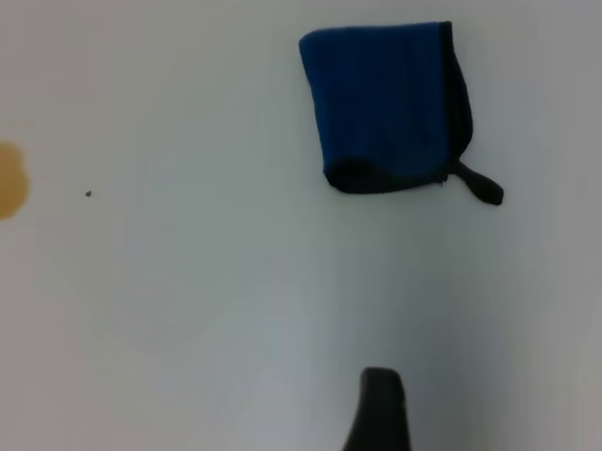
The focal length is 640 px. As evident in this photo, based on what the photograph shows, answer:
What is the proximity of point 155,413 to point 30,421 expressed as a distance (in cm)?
8.3

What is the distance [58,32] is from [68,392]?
26.8 centimetres

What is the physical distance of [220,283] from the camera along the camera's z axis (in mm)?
445

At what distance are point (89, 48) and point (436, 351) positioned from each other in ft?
1.110

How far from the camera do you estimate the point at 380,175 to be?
17.62 inches

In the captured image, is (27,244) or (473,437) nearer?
(473,437)

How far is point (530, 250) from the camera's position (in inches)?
17.48

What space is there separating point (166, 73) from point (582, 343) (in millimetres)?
353

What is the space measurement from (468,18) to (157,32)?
0.236 metres

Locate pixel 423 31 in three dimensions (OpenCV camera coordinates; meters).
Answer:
(0.090, -0.142, 0.472)

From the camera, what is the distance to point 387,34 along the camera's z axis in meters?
0.471

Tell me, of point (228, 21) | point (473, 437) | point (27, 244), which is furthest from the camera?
point (228, 21)

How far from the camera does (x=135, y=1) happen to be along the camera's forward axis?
498 millimetres

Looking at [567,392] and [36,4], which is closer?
[567,392]

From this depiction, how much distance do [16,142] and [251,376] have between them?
0.242 metres

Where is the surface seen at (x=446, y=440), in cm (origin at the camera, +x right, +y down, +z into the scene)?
(9.6, 14.2, 41.9)

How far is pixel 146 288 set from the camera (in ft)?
1.463

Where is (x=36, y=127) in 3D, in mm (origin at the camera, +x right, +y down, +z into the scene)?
(-194, -72, 476)

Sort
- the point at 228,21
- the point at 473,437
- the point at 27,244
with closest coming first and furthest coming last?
1. the point at 473,437
2. the point at 27,244
3. the point at 228,21

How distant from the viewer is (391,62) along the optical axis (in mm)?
464

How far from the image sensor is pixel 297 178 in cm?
46.1

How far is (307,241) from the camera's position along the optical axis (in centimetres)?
45.0

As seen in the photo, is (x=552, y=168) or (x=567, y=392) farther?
(x=552, y=168)
